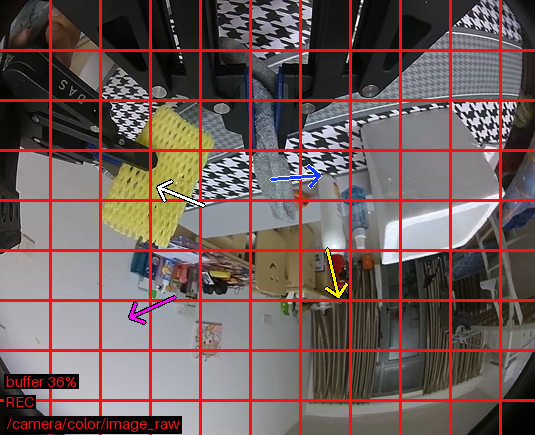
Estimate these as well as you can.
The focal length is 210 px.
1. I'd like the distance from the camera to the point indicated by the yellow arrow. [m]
2.96 metres
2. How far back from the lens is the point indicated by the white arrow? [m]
0.16 metres
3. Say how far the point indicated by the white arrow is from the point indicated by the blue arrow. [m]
0.29 metres
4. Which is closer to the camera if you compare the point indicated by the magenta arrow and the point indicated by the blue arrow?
The point indicated by the blue arrow
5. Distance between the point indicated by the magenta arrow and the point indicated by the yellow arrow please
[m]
3.01 metres
